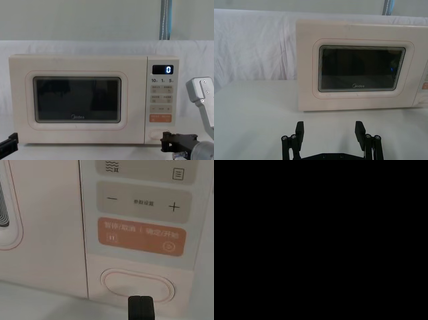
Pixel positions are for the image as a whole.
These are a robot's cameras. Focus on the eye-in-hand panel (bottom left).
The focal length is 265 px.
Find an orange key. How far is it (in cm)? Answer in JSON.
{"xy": [141, 238], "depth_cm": 18.0}
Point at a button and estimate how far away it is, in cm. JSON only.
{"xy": [138, 285], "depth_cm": 20.5}
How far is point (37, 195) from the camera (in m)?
0.184
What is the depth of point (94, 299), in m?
0.226
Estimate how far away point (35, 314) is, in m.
0.227
